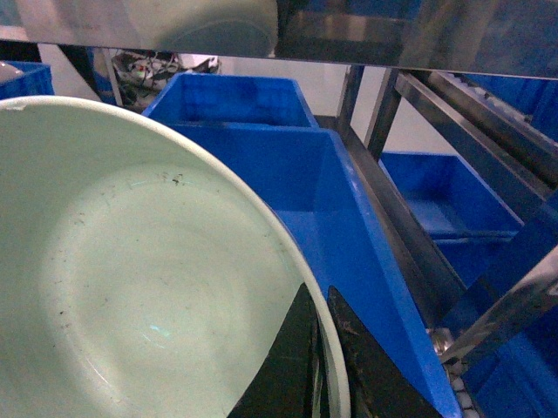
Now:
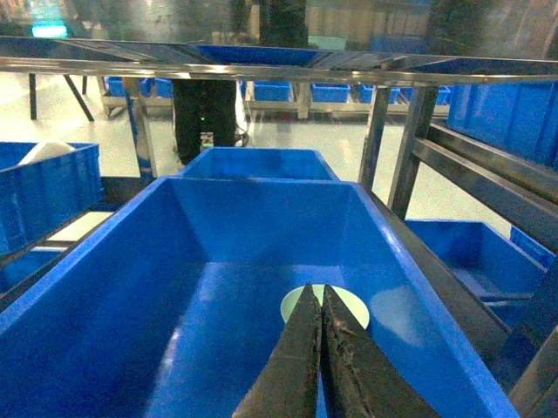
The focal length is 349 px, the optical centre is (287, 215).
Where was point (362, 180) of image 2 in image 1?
[341, 112]
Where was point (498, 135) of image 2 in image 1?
[483, 74]
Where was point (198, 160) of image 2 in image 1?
[166, 92]
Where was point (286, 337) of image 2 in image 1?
on the gripper
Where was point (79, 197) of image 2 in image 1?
hidden
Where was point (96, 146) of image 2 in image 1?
[47, 69]
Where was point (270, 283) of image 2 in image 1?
hidden
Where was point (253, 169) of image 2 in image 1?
[226, 98]
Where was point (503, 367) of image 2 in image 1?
[453, 316]
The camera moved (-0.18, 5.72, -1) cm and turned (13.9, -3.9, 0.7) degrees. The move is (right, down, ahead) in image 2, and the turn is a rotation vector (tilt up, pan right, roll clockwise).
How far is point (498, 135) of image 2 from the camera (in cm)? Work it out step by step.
Same point in image 1: (483, 74)
Lens distortion: small
With the camera's turn undone = (483, 74) rotated by (-13.9, 3.9, -0.7) degrees = (500, 159)
Parallax in y = 159 - 135 = 24 px
Pixels from centre = 159 - 215 = -56 px
Depth = (focal length * move down - pixels from centre * move ahead) / parallax = (349 * 5.72 - (-56) * (-1)) / 24 = (1996.28 - 56) / 24 = 1940.28 / 24 = 80.8 cm
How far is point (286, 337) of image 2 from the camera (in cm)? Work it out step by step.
Same point in image 1: it moves with the camera, so can't triangulate
Depth ~ 7.6 cm
